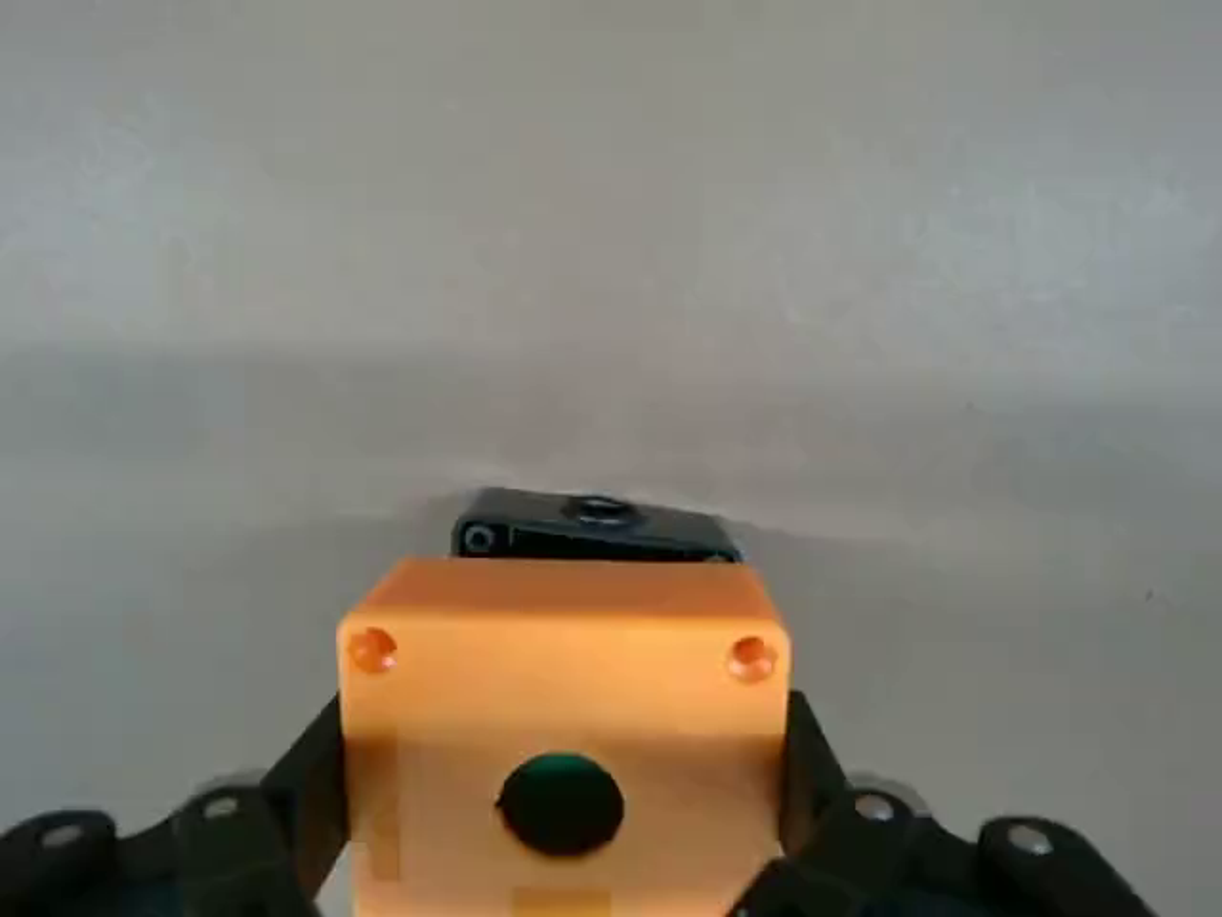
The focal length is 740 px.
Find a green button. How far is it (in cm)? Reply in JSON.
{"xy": [558, 805], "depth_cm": 13.1}
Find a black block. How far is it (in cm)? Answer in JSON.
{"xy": [594, 526], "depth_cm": 18.4}
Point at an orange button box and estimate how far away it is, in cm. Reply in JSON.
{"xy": [564, 698], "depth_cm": 12.5}
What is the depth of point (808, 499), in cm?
21.0
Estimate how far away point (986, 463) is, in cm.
20.9
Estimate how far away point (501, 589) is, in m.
0.137
